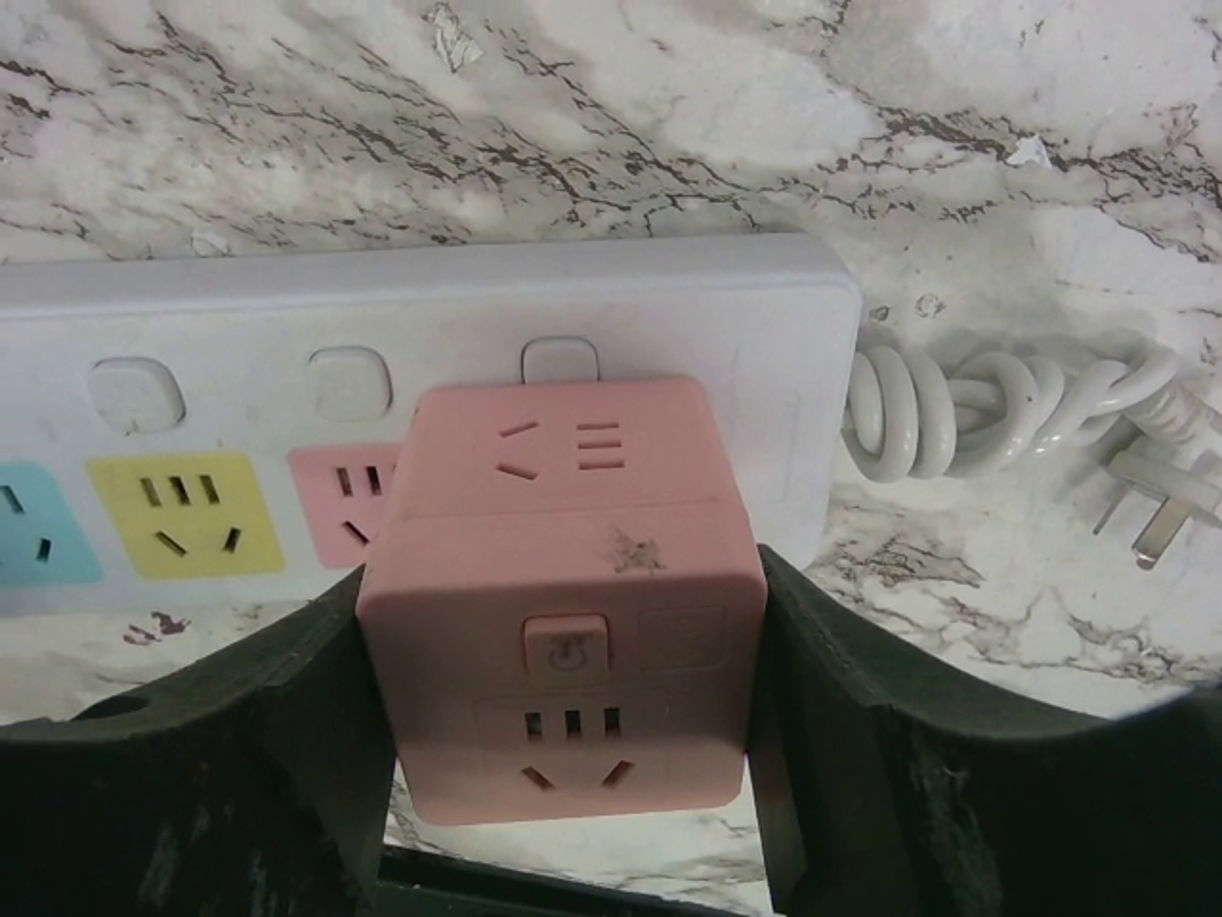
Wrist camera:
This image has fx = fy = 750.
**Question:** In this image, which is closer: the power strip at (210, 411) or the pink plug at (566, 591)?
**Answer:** the pink plug

